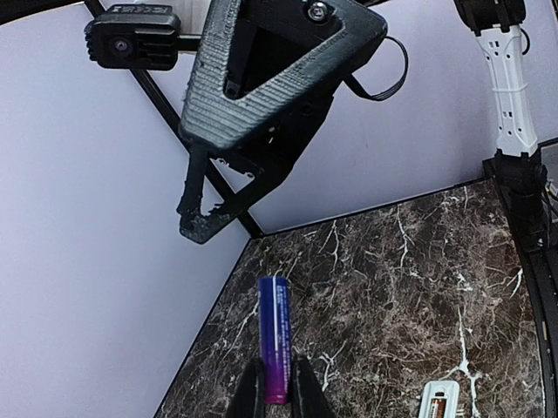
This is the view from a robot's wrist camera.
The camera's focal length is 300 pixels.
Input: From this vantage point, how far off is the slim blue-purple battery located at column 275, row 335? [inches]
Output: About 3.4 in
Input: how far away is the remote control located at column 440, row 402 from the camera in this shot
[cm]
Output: About 28.2 cm
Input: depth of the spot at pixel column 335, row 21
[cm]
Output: About 8.9 cm
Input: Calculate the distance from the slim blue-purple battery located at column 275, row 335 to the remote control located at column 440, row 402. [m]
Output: About 0.354 m
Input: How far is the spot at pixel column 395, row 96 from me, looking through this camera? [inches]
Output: About 23.7 in
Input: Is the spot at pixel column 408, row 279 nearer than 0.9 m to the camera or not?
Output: Yes
